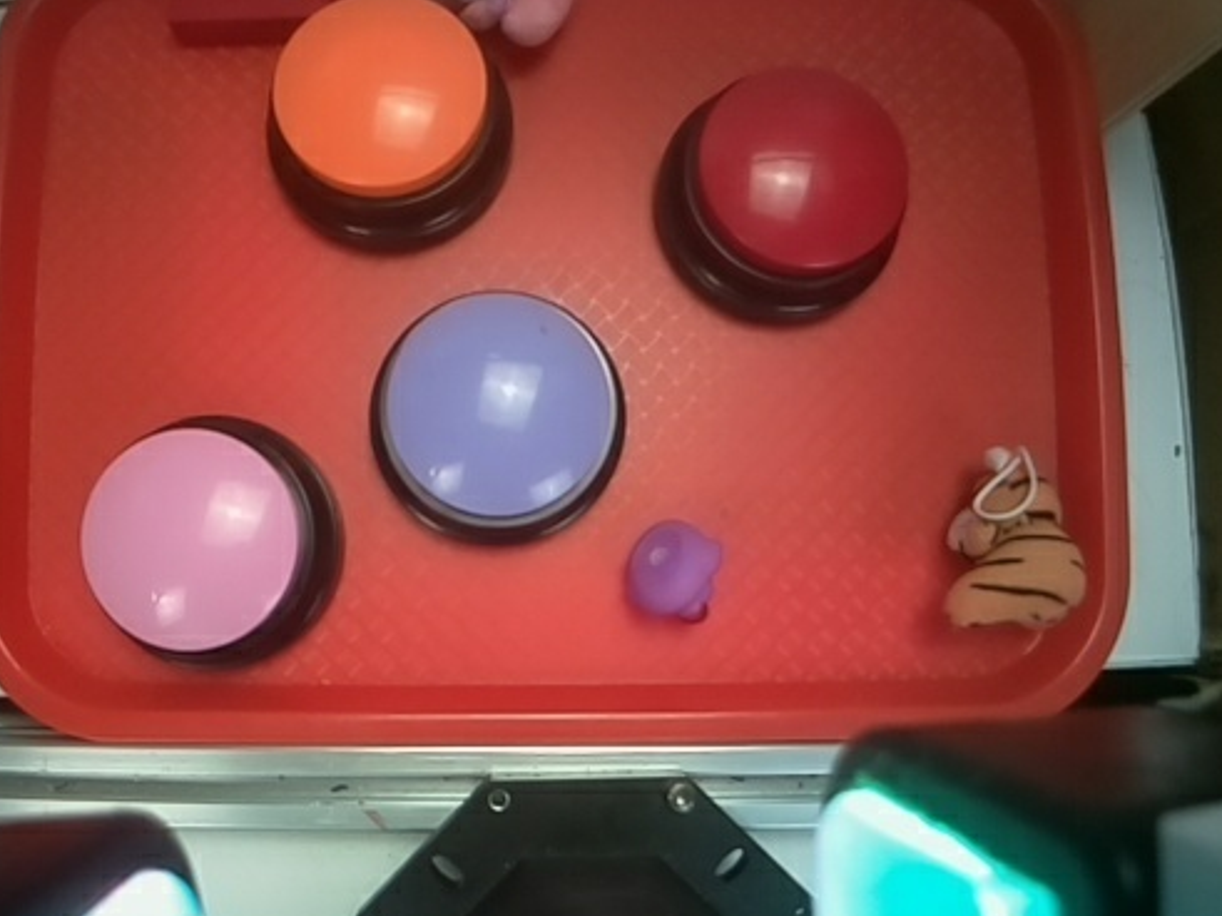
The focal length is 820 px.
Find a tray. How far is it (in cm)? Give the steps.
Pixel: (13, 332)
Edges: (545, 53), (545, 743)
Apparent size = 743 - 53 = 690 px
True size ≈ 23.8 cm
Distance = focal length * true size / apparent size = 820 * 23.8 / 690 = 28.3 cm
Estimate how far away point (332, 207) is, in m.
0.264
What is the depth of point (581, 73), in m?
0.281
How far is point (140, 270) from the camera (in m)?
0.274
